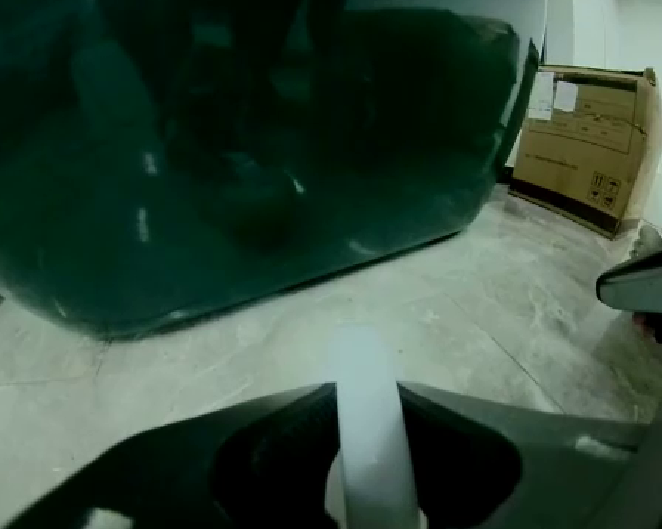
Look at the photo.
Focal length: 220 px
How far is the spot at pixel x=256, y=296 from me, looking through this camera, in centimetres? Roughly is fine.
23
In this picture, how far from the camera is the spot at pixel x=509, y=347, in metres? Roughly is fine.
0.16
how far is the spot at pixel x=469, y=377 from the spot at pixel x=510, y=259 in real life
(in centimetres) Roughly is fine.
26
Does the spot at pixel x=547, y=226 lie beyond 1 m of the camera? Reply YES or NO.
NO
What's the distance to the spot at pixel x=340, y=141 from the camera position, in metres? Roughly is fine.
0.16
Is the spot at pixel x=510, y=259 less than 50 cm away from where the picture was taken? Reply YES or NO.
YES
